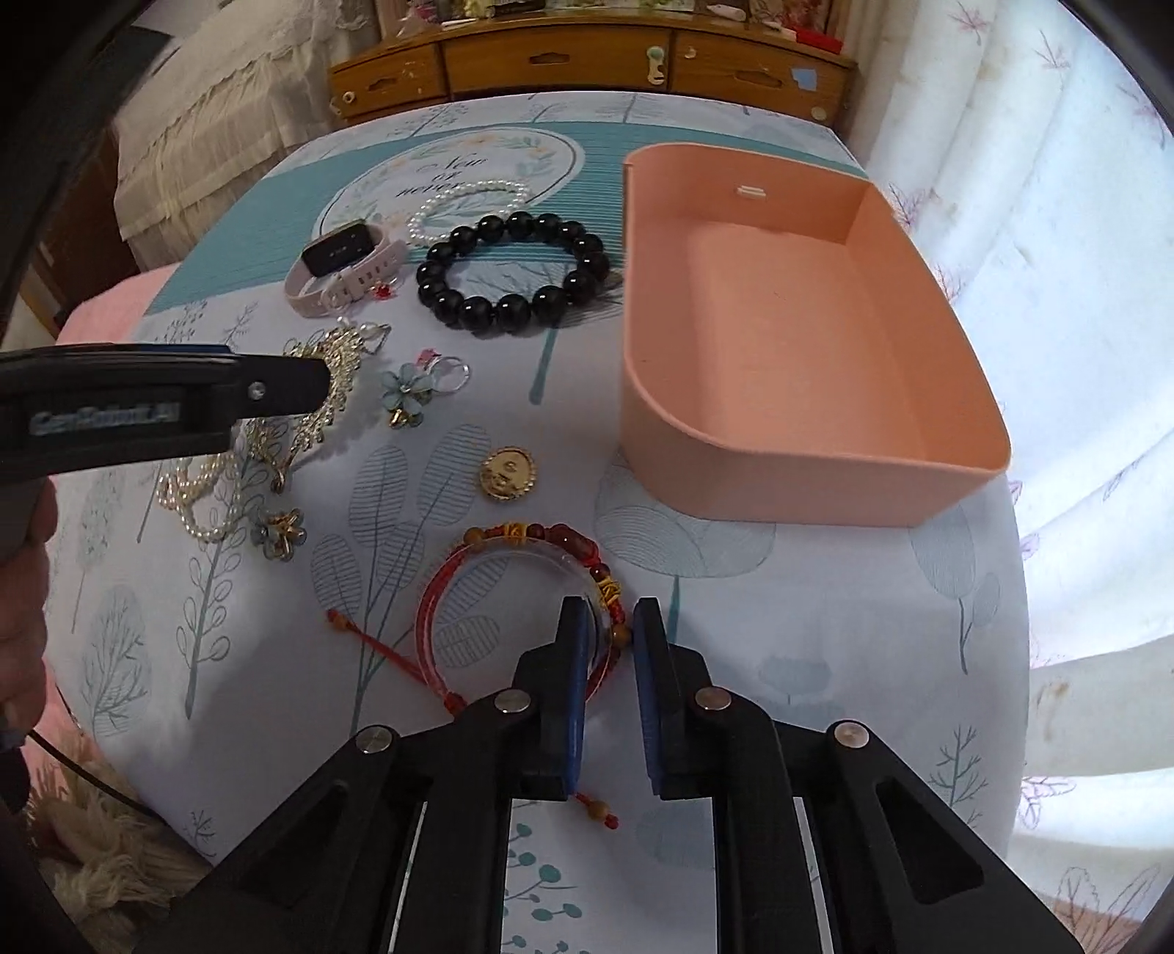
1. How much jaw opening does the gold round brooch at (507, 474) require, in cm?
1.9 cm.
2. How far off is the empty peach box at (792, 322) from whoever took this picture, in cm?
17.8 cm.
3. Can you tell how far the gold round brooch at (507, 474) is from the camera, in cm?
14.6 cm.
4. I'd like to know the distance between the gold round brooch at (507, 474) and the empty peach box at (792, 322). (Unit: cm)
14.0 cm.
